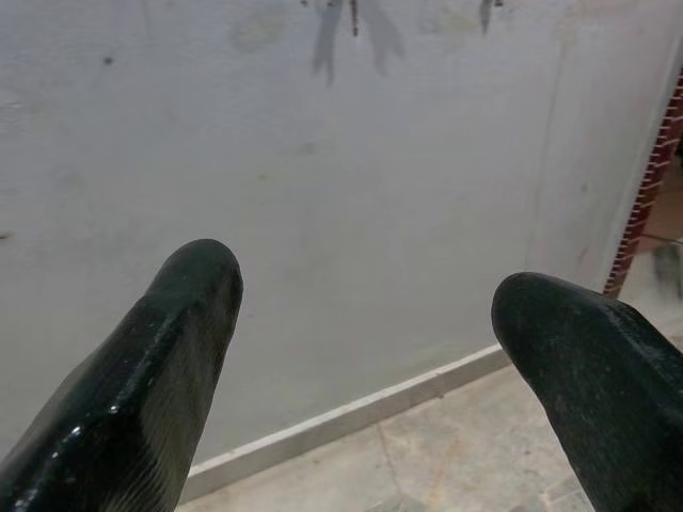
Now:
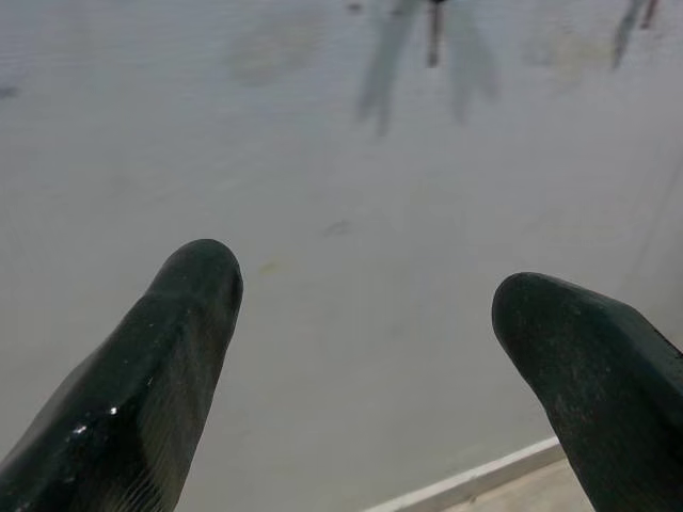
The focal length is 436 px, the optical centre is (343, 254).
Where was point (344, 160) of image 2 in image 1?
[305, 102]
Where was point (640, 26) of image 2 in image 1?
[496, 4]
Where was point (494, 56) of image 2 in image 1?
[397, 28]
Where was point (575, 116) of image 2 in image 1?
[464, 68]
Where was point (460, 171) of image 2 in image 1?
[386, 108]
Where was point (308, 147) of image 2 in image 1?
[281, 93]
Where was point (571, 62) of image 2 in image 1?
[453, 30]
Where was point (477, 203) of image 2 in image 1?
[403, 132]
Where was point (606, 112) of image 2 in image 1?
[487, 64]
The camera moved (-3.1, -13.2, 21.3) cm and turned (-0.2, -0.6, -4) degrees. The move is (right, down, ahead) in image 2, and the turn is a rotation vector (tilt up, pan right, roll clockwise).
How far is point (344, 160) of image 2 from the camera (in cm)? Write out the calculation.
Same point in image 1: (305, 102)
Lens distortion: small
Without the rotation = (305, 102) rotated by (0.2, 0.6, 4) degrees = (320, 98)
Parallax in y = 98 - 160 = -62 px
Pixels from centre = 98 - 254 = -156 px
Depth = (focal length * move down - pixels from centre * move ahead) / parallax = (436 * (-13.2) - (-156) * 21.3) / (-62) = (-5755.2 - (-3322.8)) / (-62) = -2432.4 / (-62) = 39.2 cm
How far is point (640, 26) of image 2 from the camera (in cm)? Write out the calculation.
Same point in image 1: (496, 4)
Lens distortion: small
Without the rotation = (496, 4) rotated by (0.2, 0.6, 4) degrees = (519, 12)
Parallax in x = 519 - 640 = -121 px
Pixels from centre = 519 - 343 = 176 px
Depth = (focal length * move right - pixels from centre * move ahead) / parallax = (436 * (-3.1) - 176 * 21.3) / (-121) = (-1351.6 - 3748.8) / (-121) = -5100.4 / (-121) = 42.2 cm
